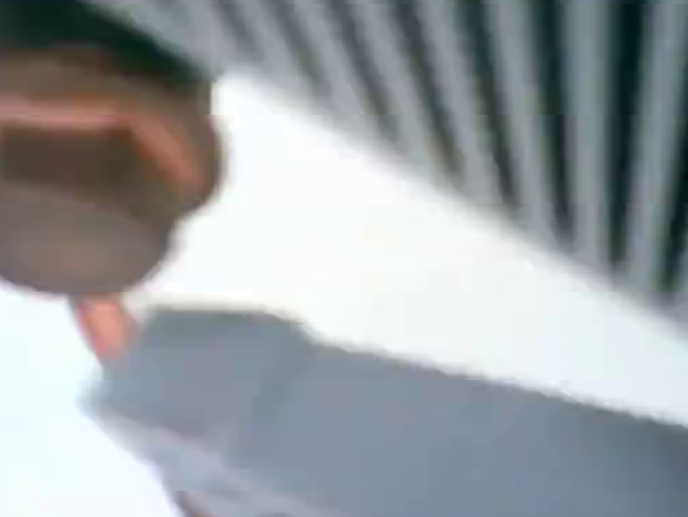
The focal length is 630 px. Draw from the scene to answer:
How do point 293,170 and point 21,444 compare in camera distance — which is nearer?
point 21,444

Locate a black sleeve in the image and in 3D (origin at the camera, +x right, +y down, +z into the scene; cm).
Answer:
[36,6], at (-2.8, -2.3, 5.6)

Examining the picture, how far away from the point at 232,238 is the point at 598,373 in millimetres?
175

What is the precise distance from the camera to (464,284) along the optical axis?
0.296 metres

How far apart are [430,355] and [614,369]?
78mm

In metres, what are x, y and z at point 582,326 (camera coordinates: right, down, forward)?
(0.106, 0.030, 0.284)

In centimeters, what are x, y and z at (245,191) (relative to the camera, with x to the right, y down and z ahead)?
(-5.2, -3.5, 32.8)

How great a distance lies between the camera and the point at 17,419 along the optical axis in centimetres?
23.2

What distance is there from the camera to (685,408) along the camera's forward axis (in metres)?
0.261

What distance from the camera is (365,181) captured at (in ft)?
1.119

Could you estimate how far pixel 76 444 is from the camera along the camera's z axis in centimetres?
22.7

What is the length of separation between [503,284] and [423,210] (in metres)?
0.058

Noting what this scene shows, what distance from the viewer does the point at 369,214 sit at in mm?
324

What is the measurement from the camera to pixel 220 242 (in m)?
0.301

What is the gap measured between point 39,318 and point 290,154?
0.158 metres

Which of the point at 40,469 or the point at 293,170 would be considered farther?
the point at 293,170

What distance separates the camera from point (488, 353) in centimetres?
27.1
